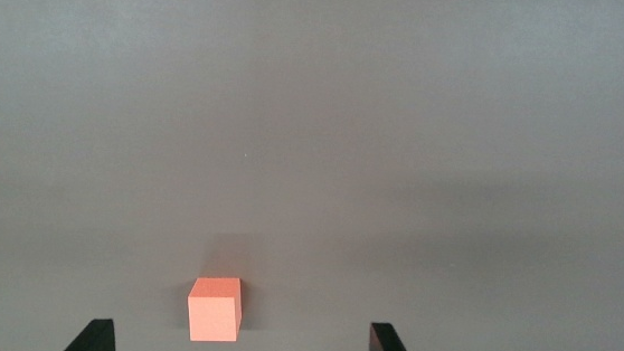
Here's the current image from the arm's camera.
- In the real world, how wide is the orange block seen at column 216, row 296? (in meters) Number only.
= 0.067
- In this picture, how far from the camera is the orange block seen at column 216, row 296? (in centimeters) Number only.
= 56.0
